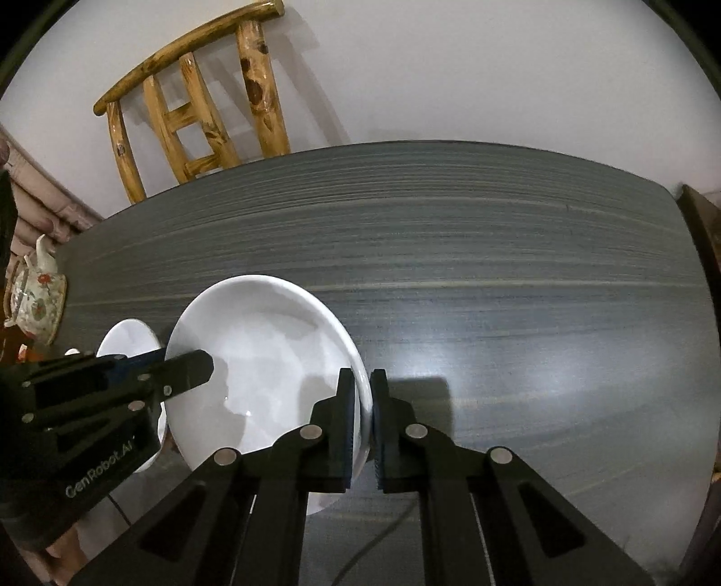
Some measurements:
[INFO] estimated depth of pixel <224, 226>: 23 cm.
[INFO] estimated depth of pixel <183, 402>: 13 cm.
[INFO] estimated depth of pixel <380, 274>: 19 cm.
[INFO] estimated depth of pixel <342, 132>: 42 cm.
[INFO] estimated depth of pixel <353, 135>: 42 cm.
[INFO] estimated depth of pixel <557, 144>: 34 cm.
